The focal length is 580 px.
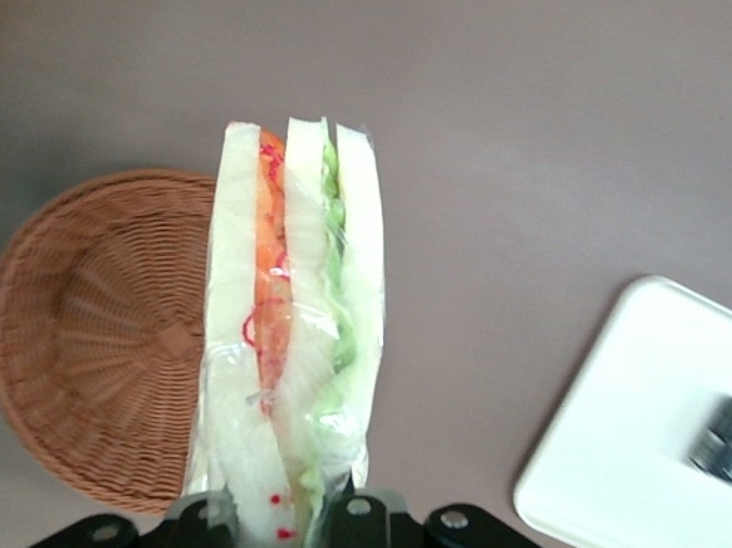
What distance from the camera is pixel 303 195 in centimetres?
17.2

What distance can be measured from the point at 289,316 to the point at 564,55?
44.2 centimetres

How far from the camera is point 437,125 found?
0.501 m

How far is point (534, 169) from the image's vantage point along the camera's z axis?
0.509 metres

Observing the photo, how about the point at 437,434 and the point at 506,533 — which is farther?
the point at 437,434

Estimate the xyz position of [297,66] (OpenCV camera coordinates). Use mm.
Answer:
(-58, -177, 491)

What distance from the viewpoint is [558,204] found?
51.4 cm

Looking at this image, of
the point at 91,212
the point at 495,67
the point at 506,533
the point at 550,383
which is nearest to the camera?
the point at 506,533

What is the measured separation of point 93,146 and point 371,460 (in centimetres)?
38.0

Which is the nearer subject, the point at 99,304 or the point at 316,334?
the point at 316,334

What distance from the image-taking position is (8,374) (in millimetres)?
477

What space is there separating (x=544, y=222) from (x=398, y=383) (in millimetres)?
198

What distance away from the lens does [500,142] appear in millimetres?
505

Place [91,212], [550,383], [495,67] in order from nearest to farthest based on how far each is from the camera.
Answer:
1. [91,212]
2. [495,67]
3. [550,383]

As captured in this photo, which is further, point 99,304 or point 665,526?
point 665,526

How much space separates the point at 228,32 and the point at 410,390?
35.5 centimetres

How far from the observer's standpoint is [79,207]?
45.0 centimetres

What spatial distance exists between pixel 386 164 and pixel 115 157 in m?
0.236

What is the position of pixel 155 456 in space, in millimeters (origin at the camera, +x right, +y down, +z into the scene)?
(-190, 166, 524)

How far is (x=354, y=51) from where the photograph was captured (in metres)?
0.490

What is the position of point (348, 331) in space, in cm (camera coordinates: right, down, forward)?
(-0.5, 1.5, 15.2)

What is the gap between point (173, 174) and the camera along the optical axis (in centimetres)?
44.4

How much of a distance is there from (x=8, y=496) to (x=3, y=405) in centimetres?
13.3
